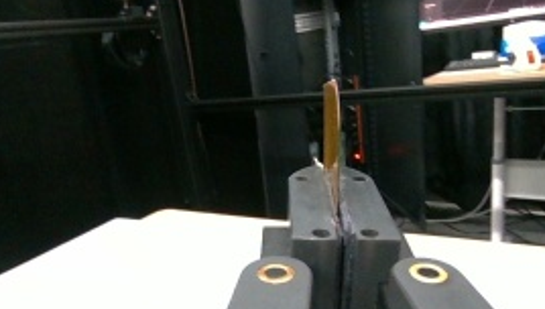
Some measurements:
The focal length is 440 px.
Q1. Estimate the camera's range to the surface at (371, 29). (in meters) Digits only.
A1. 2.021

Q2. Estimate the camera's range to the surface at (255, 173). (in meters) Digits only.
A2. 1.714

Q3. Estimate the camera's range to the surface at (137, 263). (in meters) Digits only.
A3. 0.585

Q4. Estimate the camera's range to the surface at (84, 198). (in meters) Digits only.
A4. 1.373

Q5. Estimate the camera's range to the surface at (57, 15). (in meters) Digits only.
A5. 1.329

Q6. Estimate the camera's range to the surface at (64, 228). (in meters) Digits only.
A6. 1.314

